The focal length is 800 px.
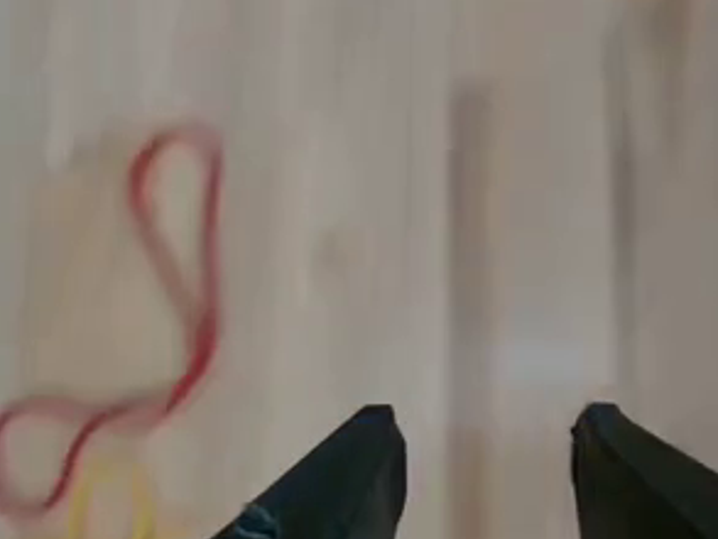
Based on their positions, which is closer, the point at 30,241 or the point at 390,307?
the point at 390,307

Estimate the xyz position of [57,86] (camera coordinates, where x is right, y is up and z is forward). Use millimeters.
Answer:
(-95, 58, 263)

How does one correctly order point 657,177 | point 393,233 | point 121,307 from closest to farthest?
point 657,177
point 393,233
point 121,307

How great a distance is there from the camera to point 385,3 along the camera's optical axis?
0.229 metres

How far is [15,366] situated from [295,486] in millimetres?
199

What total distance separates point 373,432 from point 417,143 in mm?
137

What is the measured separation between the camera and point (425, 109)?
220mm

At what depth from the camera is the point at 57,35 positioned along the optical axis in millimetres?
266

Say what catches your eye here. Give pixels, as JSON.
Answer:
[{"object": "yellow band", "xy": [84, 537]}, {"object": "red band", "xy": [204, 336]}]

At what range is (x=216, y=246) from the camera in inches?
9.26

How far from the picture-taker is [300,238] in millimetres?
226

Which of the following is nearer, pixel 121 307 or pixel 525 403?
pixel 525 403

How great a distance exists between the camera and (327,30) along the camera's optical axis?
0.234m

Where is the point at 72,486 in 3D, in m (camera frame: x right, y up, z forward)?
(-0.084, -0.064, 0.239)

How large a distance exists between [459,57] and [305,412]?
105 millimetres

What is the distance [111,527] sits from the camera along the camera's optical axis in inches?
9.14

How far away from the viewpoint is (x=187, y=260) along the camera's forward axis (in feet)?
0.779

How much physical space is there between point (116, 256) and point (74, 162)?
0.113ft
